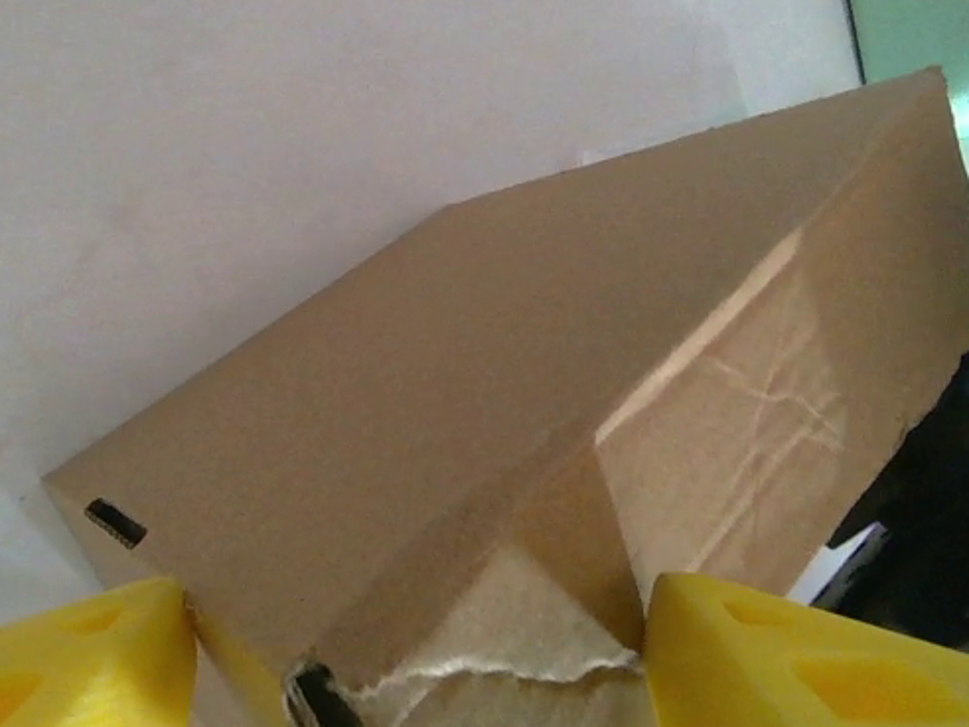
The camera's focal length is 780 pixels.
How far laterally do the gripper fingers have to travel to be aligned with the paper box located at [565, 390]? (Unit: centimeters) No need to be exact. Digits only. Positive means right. 2
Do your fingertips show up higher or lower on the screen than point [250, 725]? higher
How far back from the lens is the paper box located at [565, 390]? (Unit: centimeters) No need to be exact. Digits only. 10
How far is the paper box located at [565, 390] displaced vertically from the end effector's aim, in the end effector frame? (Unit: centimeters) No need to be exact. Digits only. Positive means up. 2
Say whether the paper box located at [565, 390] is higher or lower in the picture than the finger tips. higher
